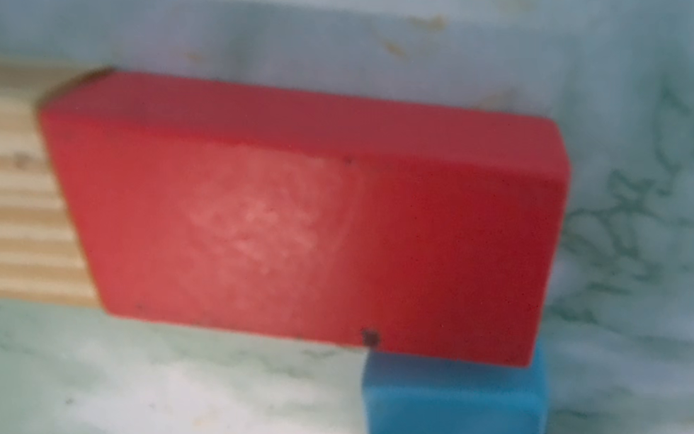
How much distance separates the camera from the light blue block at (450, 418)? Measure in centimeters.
7.3 centimeters

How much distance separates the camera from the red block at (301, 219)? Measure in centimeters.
6.1 centimeters

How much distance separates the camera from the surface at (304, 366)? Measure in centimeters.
9.4 centimeters

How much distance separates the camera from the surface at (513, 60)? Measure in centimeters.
5.8 centimeters

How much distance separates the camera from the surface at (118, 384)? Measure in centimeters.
10.8 centimeters

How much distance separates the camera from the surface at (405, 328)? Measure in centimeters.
6.6 centimeters

